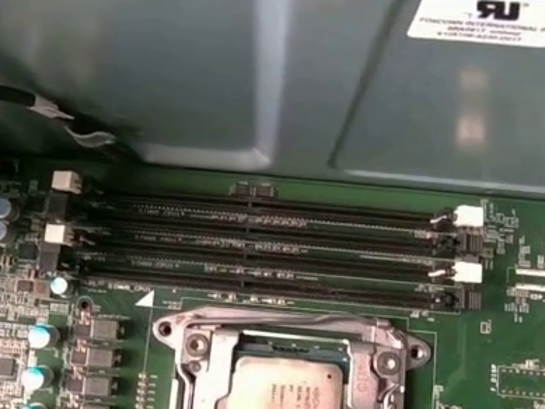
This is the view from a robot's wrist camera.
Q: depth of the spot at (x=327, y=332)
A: The z-distance from the camera to the spot at (x=327, y=332) is 8.0 in.
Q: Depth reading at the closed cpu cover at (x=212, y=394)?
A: From the viewpoint of this photo, the closed cpu cover at (x=212, y=394) is 7.6 in away.
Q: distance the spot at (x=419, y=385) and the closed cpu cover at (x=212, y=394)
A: Between the spot at (x=419, y=385) and the closed cpu cover at (x=212, y=394), the distance is 3.0 in.
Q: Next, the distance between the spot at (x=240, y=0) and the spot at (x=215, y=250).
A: The straight-line distance between the spot at (x=240, y=0) and the spot at (x=215, y=250) is 4.3 in.
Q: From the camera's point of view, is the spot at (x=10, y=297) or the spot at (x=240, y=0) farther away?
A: Between the spot at (x=240, y=0) and the spot at (x=10, y=297), the object deeper in the scene is the spot at (x=10, y=297).
